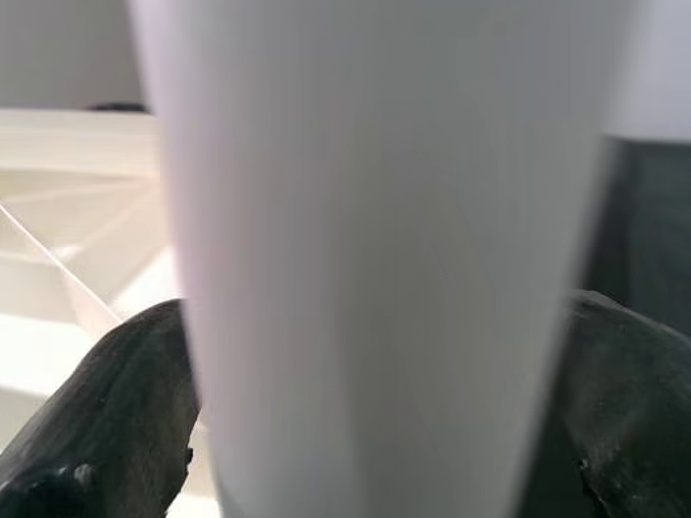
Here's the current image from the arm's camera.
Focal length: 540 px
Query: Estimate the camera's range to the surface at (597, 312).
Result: The camera is 8.2 cm from the surface at (597, 312).
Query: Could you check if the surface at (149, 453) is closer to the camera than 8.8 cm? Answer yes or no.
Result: yes
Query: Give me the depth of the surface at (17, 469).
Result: I'd say 5.6 cm.
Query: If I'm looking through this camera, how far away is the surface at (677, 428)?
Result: The camera is 6.5 cm from the surface at (677, 428).
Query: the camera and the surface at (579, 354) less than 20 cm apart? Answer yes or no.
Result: yes
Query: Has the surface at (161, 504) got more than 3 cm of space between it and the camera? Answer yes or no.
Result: yes
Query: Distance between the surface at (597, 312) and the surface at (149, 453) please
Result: Close to 6.7 cm.
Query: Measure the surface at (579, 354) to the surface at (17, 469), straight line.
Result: Best guess: 7.4 cm.
